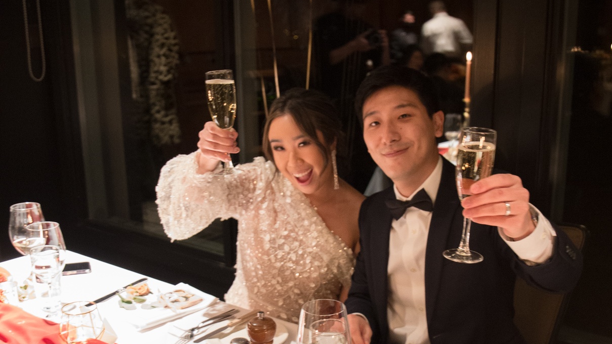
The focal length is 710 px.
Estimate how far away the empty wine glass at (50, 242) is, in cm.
197.1
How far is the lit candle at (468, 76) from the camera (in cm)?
245.3
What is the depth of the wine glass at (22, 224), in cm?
203.3
